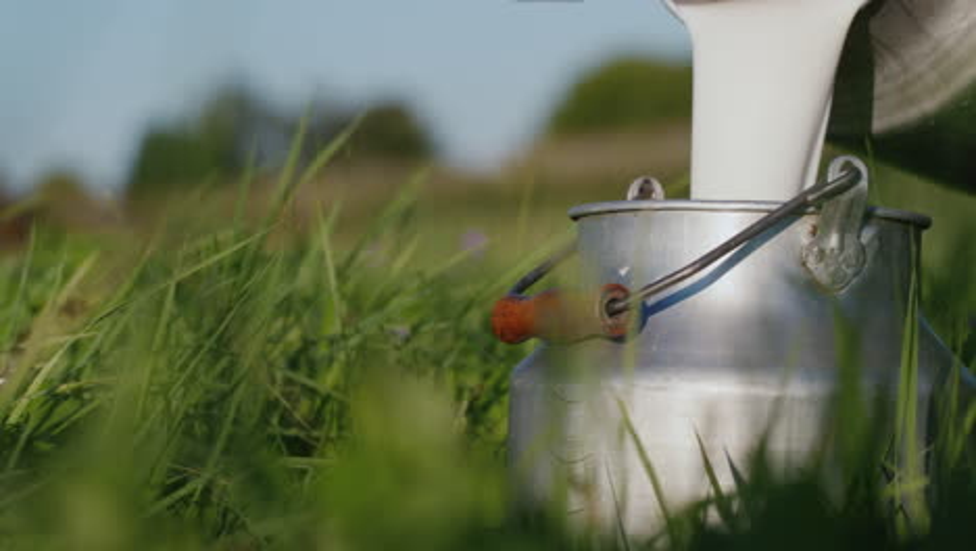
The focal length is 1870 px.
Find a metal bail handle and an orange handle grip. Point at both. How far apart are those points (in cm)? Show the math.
Metal bail handle: pixel (618, 299), depth ≈ 106.3 cm
Orange handle grip: pixel (559, 316), depth ≈ 107.0 cm
Gap in the image plane ≈ 3.4 cm
Depth gap = 107.0 - 106.3 = 0.7 cm
Distance = √(gap in the image plane² + depth gap²) = √(3.4² + 0.7²) = 3.5 cm
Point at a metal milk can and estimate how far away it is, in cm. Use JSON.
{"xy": [705, 341], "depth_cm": 104.7}
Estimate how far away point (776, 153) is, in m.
1.134
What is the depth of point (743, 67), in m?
1.136
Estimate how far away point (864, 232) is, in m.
1.077
